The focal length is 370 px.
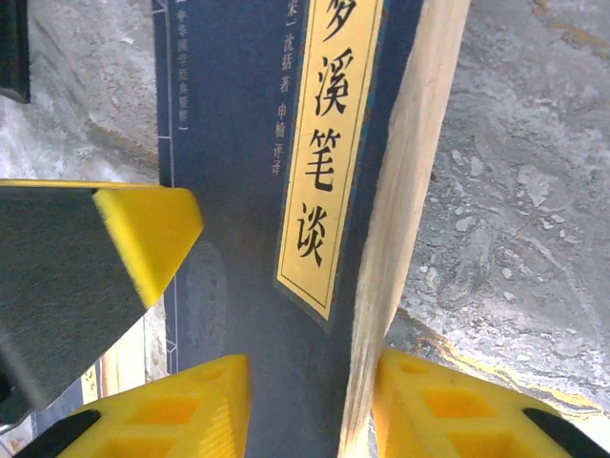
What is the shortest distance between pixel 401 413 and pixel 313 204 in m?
0.06

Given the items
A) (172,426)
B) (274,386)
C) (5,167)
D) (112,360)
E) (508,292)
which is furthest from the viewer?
(5,167)

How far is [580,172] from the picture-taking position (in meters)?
0.09

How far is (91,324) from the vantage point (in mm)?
96

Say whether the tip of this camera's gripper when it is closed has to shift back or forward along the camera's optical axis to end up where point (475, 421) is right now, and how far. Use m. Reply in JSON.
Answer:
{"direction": "back", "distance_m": 0.033}

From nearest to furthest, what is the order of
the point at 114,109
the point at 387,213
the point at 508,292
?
the point at 387,213, the point at 508,292, the point at 114,109

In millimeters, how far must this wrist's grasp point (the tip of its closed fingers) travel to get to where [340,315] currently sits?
16

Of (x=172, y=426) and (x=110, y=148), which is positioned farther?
(x=110, y=148)

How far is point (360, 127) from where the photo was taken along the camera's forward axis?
0.09 metres

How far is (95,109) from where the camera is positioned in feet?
0.64

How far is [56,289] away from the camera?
0.297 feet

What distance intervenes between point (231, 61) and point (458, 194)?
8.8cm

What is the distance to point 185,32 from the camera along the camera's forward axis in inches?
5.52

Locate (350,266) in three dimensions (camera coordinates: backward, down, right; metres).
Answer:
(-0.093, 0.009, 0.011)

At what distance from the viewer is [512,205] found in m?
0.10

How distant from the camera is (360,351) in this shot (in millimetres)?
91

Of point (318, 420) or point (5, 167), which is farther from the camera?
point (5, 167)

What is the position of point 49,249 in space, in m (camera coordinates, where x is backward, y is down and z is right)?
(-0.089, 0.005, -0.062)

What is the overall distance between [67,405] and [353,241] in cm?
26.8

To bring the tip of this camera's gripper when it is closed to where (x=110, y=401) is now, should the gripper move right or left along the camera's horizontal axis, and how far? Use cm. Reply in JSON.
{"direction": "left", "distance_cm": 3.7}

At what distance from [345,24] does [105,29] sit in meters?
0.15

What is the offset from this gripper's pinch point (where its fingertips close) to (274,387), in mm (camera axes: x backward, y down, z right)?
(-40, 21, -12)

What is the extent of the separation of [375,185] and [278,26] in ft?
0.20

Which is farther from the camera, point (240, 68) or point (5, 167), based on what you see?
point (5, 167)

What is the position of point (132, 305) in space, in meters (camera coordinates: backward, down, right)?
(-0.101, 0.021, -0.047)

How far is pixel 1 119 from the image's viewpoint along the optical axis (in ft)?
0.82

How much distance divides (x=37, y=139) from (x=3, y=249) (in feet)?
0.61
